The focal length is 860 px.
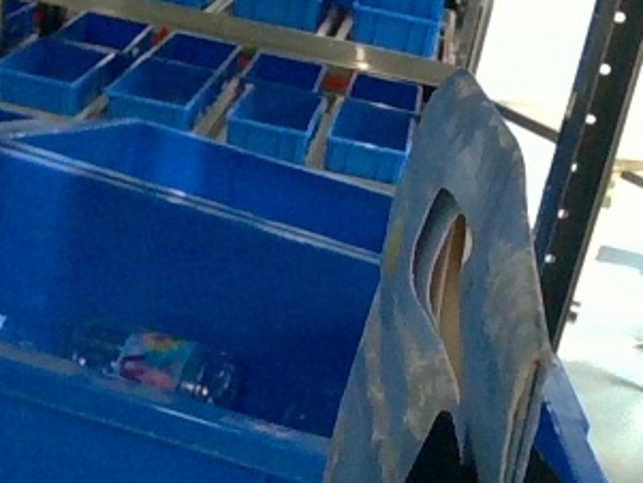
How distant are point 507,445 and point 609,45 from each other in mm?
752

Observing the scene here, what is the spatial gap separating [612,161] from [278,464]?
1.897 feet

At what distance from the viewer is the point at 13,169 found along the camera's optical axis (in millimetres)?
667

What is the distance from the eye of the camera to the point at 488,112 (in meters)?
0.111

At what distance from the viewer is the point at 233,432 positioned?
0.332 metres

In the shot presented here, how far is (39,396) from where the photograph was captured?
33.6 centimetres

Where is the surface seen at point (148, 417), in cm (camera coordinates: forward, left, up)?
(33.3, 6.5, -6.8)

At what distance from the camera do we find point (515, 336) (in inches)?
3.19

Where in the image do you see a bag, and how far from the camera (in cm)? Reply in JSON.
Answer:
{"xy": [432, 330], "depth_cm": 11.3}

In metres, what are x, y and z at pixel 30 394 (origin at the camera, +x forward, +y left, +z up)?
(0.336, 0.110, -0.058)

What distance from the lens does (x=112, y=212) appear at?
667 mm

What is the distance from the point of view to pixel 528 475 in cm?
7.8

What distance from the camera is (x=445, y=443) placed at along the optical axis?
83 mm
